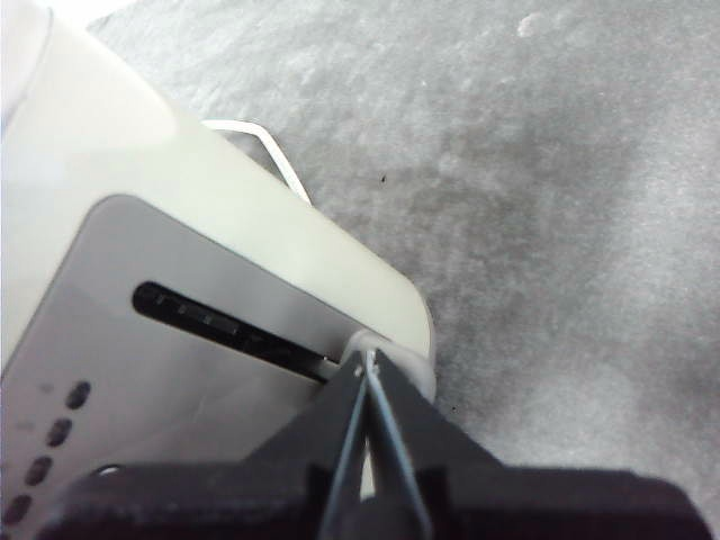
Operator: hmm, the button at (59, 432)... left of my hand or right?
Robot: Left.
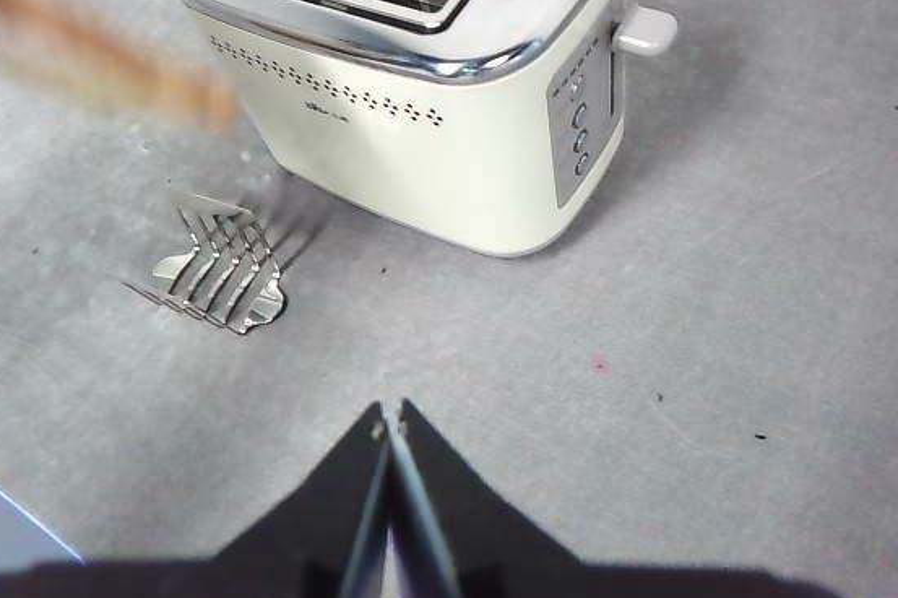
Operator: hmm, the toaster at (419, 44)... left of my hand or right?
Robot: Right.
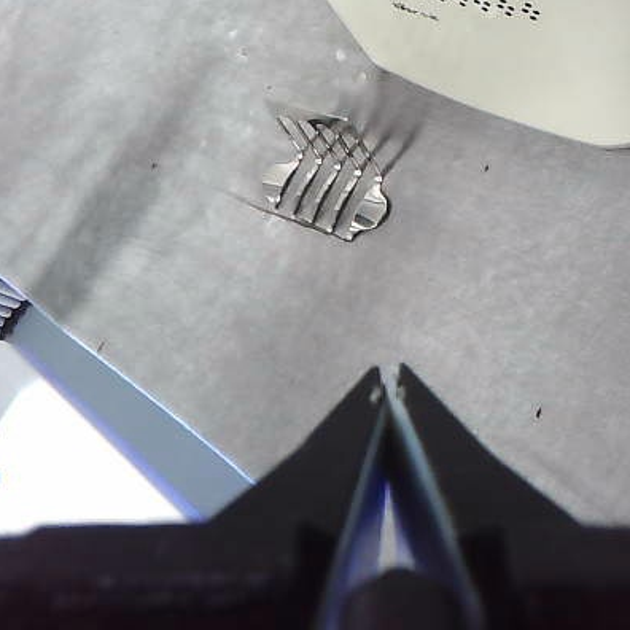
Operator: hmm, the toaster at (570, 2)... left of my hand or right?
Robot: Right.
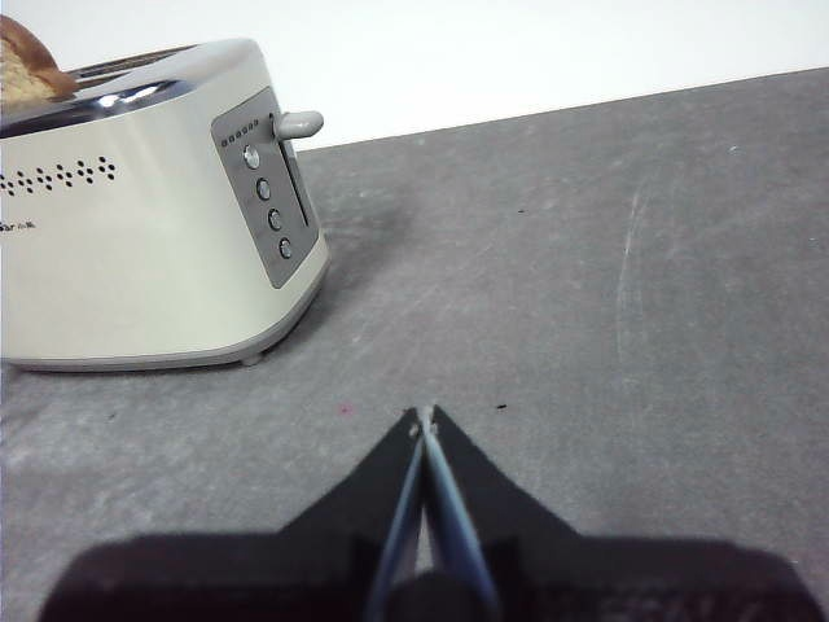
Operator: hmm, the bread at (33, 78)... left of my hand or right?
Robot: Left.
